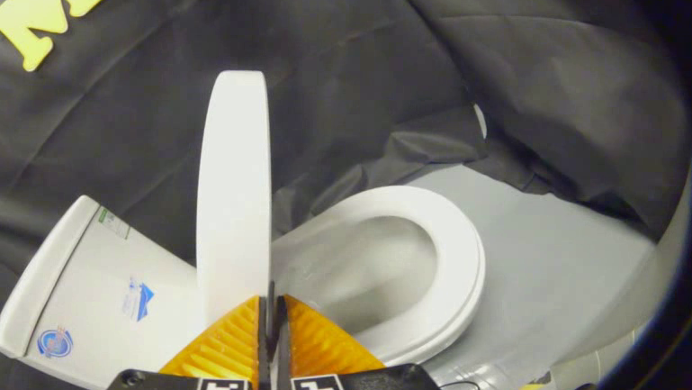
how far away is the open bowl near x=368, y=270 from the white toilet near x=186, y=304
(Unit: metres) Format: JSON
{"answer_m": 0.345}
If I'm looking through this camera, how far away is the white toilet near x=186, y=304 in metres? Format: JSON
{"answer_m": 0.429}
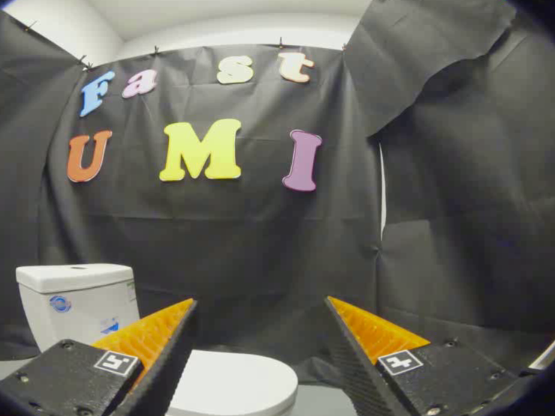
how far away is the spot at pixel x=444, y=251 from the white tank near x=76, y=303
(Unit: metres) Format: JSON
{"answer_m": 0.980}
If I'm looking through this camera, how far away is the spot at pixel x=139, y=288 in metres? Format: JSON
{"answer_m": 1.022}
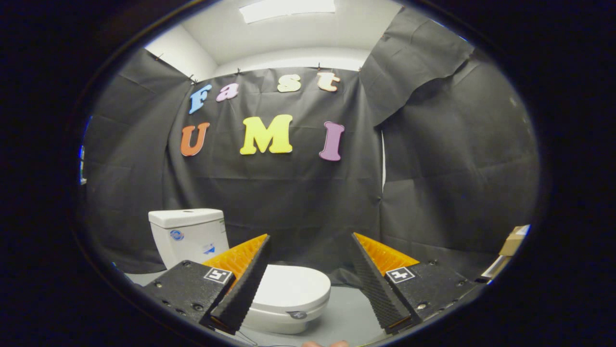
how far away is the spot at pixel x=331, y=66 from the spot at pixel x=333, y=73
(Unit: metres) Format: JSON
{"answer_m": 0.130}
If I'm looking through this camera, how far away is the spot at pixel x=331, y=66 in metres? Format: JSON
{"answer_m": 1.096}
